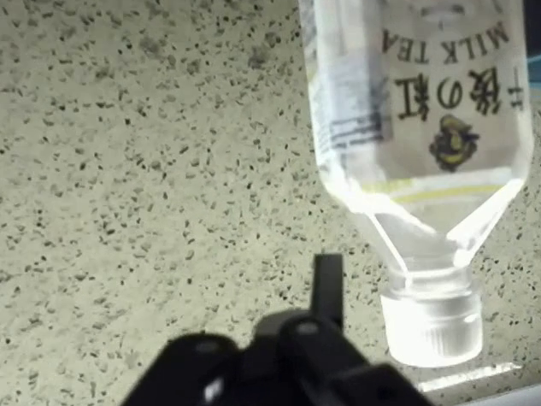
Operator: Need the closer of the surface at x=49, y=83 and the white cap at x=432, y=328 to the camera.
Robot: I'd say the white cap at x=432, y=328.
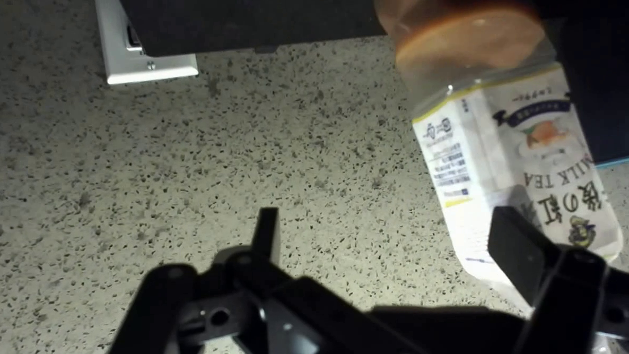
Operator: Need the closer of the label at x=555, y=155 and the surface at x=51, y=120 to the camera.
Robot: I'd say the label at x=555, y=155.
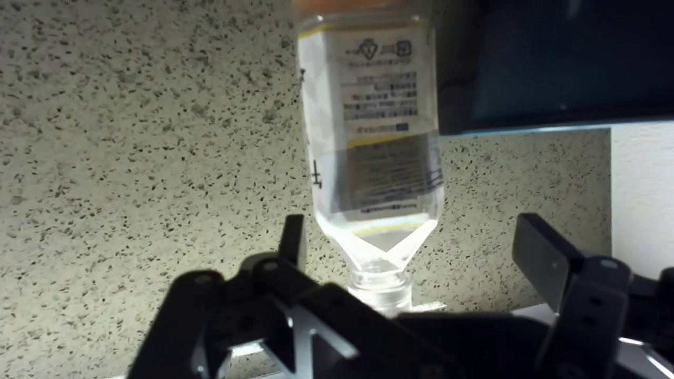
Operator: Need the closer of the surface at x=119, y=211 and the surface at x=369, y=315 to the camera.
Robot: I'd say the surface at x=369, y=315.
